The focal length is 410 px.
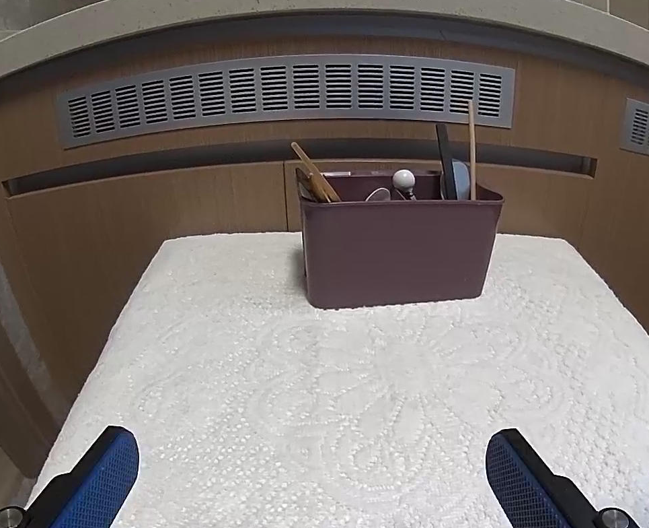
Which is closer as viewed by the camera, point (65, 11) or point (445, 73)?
point (445, 73)

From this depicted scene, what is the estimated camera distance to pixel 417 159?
509mm

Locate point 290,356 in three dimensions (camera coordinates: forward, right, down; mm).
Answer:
(325, -27, 74)

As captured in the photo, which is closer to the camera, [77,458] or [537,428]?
[77,458]

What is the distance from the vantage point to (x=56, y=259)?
553 mm

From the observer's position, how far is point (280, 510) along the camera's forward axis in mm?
206

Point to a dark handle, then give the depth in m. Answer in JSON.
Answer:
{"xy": [446, 160], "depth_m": 0.387}

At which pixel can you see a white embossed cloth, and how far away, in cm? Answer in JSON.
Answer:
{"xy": [342, 388], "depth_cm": 29.3}

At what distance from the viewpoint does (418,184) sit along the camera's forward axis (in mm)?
412

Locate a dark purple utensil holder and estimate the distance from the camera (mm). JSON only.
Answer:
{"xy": [400, 249], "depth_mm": 359}

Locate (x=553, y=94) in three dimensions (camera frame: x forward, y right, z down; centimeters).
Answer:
(44.9, 29.8, -22.8)

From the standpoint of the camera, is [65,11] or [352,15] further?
[65,11]

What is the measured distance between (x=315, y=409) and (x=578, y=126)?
498mm

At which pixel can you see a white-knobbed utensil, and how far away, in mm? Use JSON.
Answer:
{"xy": [403, 181], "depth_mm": 389}

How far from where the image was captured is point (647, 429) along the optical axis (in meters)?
0.23

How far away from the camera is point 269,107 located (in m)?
0.47

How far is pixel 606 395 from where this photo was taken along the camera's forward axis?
0.890 feet

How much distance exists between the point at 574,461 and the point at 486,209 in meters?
0.22

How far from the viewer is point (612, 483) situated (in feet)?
0.66

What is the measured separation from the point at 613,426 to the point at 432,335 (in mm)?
176

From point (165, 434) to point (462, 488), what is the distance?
19.9 centimetres
